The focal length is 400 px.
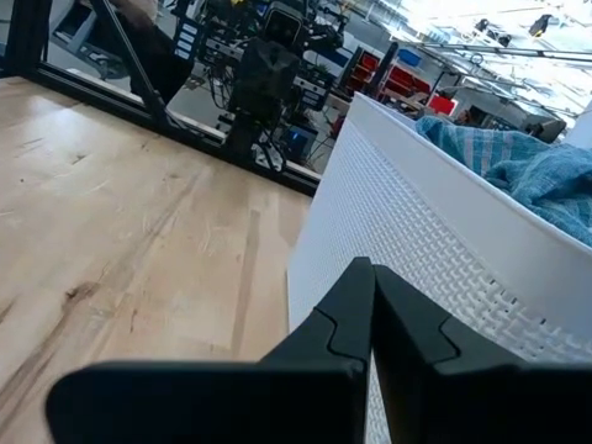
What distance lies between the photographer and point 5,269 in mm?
319

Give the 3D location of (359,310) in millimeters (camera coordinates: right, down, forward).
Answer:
(12, 17, 77)

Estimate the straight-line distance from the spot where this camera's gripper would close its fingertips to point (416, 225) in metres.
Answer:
0.107

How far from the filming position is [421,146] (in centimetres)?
22.4

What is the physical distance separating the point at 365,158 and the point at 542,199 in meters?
0.132

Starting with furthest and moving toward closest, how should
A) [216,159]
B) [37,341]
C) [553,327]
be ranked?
[216,159]
[37,341]
[553,327]

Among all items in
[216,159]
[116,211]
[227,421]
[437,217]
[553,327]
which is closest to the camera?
[227,421]

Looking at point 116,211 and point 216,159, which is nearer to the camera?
point 116,211

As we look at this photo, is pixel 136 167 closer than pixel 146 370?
No

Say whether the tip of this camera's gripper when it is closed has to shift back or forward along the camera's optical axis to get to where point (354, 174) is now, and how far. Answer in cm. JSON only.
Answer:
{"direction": "forward", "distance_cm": 22.5}

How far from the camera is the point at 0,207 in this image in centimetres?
37.7

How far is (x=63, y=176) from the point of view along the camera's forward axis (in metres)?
0.464

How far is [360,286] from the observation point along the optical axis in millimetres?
89

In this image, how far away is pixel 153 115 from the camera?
0.706 m

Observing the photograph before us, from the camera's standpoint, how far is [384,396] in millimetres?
88

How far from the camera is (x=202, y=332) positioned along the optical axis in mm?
343

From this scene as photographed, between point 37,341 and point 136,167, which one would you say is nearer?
point 37,341

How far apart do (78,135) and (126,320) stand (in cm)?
35.7

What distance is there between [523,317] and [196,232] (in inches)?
15.80

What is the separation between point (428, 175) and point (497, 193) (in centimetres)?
5.9

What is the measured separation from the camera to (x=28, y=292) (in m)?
0.308

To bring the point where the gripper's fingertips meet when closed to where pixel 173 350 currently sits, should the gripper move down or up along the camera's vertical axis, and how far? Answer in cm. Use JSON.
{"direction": "down", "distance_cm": 8.0}

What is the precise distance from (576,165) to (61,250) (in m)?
0.402

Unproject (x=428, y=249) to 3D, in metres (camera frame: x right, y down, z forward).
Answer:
(0.063, 0.013, 0.186)

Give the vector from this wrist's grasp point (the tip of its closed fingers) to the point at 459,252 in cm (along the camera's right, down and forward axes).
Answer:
(4.9, -0.6, 5.4)

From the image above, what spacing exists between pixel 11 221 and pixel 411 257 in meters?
0.351

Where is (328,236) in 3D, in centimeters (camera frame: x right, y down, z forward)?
(2.9, 1.2, 35.3)
